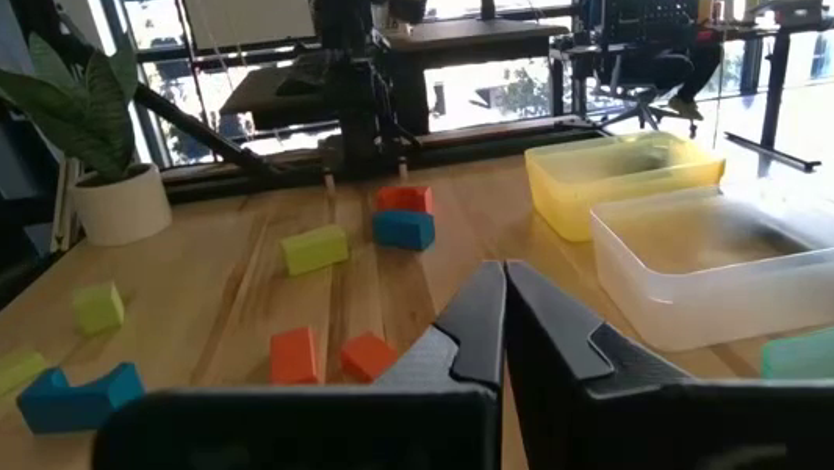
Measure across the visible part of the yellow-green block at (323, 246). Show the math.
Physical size ≈ 6.2 cm
Endpoints: (284, 258), (346, 240)
Apparent size = √((346 − 284)² + (258 − 240)²) = 65 px
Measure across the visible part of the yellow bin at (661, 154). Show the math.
Physical size ≈ 19.7 cm
Endpoints: (533, 198), (723, 169)
Apparent size = √((723 − 533)² + (198 − 169)²) = 192 px
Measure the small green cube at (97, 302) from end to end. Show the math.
Physical size ≈ 3.8 cm
Endpoints: (93, 287), (104, 329)
Apparent size = √((104 − 93)² + (329 − 287)²) = 43 px
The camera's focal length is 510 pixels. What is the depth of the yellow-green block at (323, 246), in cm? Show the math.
Distance = focal length × physical size ÷ apparent size = 510 × 6.2 ÷ 65 = 48.6 cm
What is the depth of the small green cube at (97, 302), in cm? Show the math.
Distance = focal length × physical size ÷ apparent size = 510 × 3.8 ÷ 43 = 45.1 cm
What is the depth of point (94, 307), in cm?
43.3
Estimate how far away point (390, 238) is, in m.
0.540
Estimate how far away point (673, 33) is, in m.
2.512
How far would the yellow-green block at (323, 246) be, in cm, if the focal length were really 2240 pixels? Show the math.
Distance = focal length × physical size ÷ apparent size = 2240 × 6.2 ÷ 65 = 213.7 cm
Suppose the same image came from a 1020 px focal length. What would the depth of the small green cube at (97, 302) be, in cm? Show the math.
Distance = focal length × physical size ÷ apparent size = 1020 × 3.8 ÷ 43 = 90.1 cm
